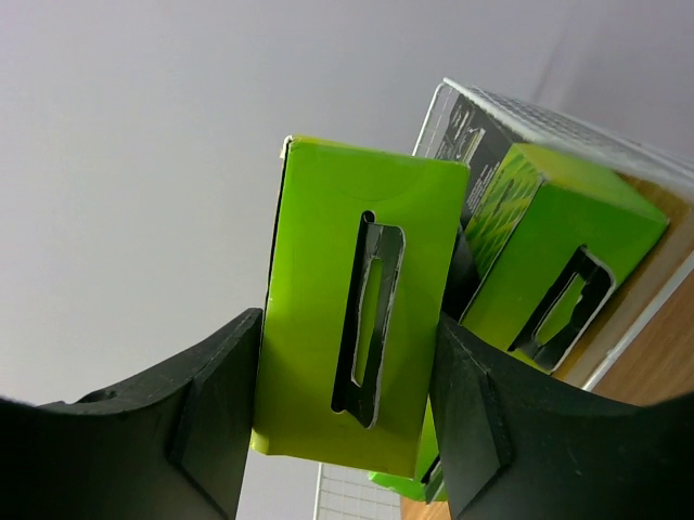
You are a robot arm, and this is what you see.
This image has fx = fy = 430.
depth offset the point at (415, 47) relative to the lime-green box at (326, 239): 24 cm.
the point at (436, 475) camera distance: 23 cm.
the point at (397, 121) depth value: 39 cm.
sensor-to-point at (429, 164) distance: 12 cm.
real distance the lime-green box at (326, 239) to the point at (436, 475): 17 cm.
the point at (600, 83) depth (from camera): 36 cm.
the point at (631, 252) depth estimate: 16 cm.
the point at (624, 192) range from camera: 17 cm.
